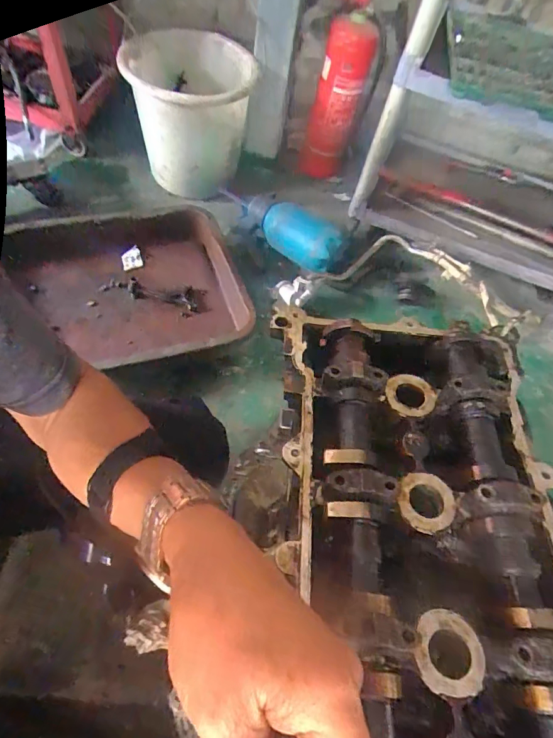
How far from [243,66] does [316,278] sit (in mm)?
533

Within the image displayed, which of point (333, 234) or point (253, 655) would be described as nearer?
point (253, 655)

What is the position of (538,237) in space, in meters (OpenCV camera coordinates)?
(0.693, -0.347, 1.122)

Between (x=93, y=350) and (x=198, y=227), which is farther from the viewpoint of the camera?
(x=198, y=227)

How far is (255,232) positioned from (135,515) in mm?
981

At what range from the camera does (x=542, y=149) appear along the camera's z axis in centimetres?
132.3

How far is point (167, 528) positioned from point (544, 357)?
3.851 feet

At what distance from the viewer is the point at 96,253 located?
1065 millimetres

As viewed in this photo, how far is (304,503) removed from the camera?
28.7cm

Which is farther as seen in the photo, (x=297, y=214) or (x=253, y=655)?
(x=297, y=214)

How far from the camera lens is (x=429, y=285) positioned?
1126 millimetres

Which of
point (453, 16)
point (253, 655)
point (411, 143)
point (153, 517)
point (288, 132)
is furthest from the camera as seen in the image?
point (288, 132)

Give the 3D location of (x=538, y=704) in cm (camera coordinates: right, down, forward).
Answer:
(13.4, 17.1, 21.7)

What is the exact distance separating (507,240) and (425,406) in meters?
0.991

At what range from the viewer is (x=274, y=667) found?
0.163m

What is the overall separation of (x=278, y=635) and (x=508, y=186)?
4.993 ft

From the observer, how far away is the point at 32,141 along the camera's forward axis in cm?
106.6

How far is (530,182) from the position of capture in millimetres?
1311

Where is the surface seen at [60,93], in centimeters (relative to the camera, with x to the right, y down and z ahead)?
(-53.0, -67.7, 104.1)

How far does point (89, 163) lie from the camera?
118.8 cm

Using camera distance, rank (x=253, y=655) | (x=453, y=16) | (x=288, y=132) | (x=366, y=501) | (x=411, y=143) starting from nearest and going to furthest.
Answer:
(x=253, y=655), (x=366, y=501), (x=453, y=16), (x=411, y=143), (x=288, y=132)

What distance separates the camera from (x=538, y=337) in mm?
1120

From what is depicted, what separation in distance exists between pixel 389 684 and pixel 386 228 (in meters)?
1.095
